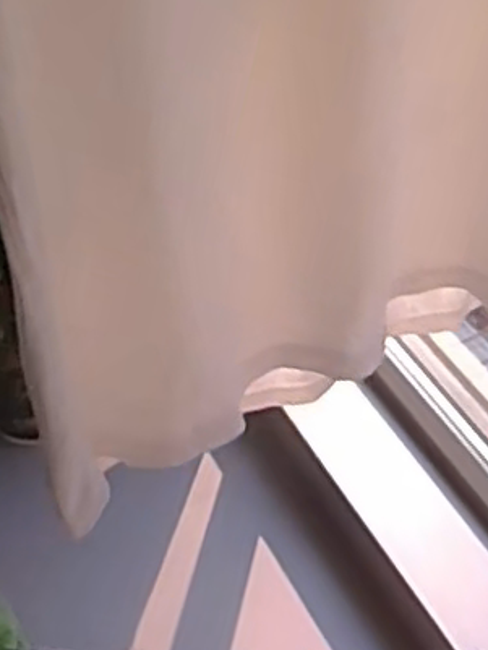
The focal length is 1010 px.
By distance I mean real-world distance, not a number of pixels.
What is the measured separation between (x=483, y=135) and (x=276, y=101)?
0.484 feet

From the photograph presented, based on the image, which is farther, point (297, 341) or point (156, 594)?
point (156, 594)

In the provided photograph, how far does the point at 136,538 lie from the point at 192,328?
1837 mm

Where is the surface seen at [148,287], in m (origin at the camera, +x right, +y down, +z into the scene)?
(-0.048, -0.018, 0.525)

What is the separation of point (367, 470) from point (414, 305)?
1.367 m

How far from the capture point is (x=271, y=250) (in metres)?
0.562

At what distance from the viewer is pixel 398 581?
1.919m

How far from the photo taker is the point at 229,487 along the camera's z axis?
219.1 centimetres

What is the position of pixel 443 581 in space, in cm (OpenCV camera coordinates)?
(37.8, 48.5, 186.1)

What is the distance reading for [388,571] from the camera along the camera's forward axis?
193.0 cm

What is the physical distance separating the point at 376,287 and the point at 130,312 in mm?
163

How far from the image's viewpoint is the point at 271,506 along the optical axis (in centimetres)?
213.5

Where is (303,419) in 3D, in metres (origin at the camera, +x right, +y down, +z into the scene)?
(0.125, 0.197, 2.122)

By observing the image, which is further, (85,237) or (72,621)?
(72,621)

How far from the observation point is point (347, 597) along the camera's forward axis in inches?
78.19

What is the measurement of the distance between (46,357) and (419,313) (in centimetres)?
32.8

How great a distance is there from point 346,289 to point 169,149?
150 millimetres

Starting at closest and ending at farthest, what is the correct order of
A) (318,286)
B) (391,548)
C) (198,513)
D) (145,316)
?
1. (145,316)
2. (318,286)
3. (391,548)
4. (198,513)

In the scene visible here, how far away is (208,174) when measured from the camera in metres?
0.514

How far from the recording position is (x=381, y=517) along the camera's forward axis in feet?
6.507

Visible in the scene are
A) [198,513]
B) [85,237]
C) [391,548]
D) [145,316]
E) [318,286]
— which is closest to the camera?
[85,237]

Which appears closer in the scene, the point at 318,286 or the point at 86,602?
the point at 318,286

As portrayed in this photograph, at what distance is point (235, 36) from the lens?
1.570ft
